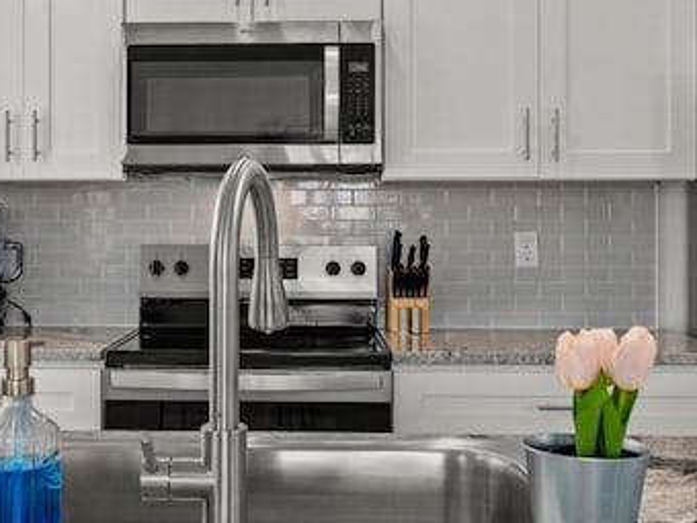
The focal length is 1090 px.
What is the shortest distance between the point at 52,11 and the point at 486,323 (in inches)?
69.1

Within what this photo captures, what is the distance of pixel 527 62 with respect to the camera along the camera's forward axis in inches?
132

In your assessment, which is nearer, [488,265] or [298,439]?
[298,439]

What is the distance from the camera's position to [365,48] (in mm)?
3278

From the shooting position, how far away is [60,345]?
312 centimetres

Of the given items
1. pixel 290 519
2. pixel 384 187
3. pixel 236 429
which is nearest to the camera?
pixel 236 429

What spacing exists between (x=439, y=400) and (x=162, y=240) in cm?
120

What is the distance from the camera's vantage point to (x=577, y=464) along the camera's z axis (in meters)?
1.06

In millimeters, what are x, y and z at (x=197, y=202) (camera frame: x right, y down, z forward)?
(-518, -204, 3721)

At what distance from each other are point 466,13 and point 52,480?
2.57 metres

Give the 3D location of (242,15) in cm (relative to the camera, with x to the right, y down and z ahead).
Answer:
(-33, -76, 334)

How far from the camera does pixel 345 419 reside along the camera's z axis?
302 centimetres

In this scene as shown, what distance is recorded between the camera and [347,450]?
5.20 ft

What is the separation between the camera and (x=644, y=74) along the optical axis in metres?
3.37

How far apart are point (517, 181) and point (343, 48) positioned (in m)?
0.73

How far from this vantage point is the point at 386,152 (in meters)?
3.36

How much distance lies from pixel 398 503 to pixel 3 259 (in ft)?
7.90

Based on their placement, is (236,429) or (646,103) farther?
(646,103)

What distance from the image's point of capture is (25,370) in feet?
3.51

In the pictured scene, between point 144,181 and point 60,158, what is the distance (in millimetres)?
385

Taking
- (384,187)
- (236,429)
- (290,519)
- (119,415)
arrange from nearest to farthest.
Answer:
(236,429), (290,519), (119,415), (384,187)

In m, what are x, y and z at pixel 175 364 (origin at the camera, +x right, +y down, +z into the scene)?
(-0.48, 0.28, 2.98)
